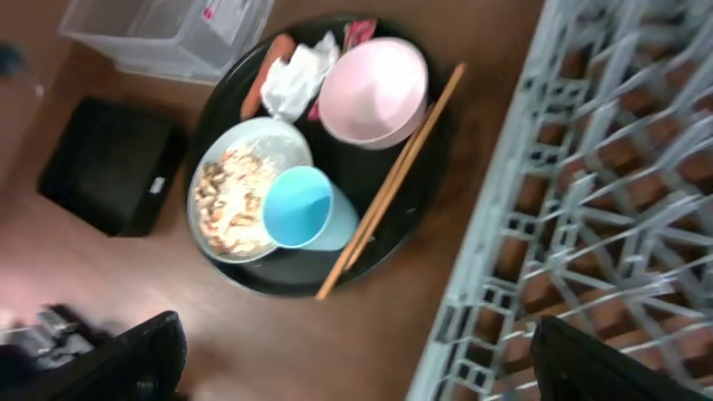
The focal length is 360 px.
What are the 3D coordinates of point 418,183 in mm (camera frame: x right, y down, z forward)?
(69, -17, 384)

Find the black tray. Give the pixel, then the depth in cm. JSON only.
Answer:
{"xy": [111, 162], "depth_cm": 61.8}

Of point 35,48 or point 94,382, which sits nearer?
point 94,382

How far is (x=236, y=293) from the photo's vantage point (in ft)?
1.45

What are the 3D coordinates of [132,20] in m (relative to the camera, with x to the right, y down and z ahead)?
(-0.433, -0.350, 0.701)

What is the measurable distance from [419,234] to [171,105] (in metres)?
0.48

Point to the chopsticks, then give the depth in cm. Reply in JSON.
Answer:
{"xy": [397, 177], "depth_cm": 38.3}

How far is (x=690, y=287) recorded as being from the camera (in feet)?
0.86

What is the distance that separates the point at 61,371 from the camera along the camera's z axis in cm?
6.3

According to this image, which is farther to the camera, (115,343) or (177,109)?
(177,109)

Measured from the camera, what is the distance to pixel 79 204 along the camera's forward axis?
2.031 ft

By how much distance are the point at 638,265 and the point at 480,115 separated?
196 millimetres

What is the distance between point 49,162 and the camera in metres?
0.62

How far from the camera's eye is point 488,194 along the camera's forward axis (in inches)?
10.07

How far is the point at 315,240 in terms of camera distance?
0.33 m

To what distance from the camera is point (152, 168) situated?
0.51m

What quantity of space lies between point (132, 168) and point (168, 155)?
0.11m

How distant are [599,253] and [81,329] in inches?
26.00

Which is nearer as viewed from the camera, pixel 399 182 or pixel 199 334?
pixel 399 182
